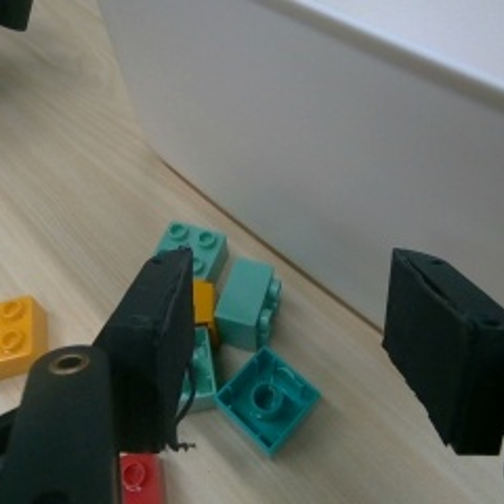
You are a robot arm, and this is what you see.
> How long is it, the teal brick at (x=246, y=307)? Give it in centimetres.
Approx. 3.9 cm
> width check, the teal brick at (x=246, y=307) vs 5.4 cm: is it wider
No
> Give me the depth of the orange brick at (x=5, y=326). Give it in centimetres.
Approx. 21.1 cm
